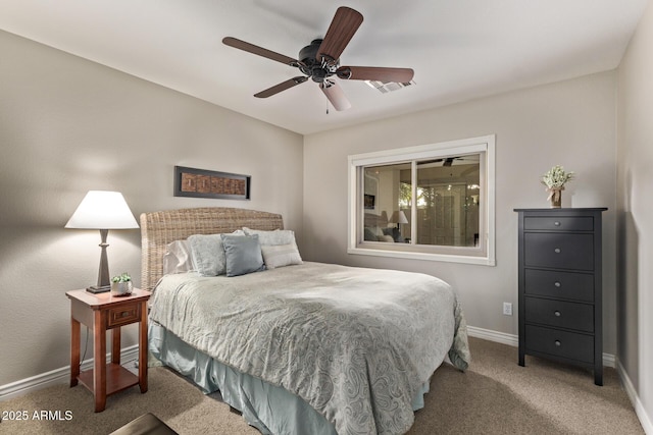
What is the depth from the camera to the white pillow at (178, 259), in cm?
297.9
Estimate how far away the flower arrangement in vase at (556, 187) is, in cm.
268.4
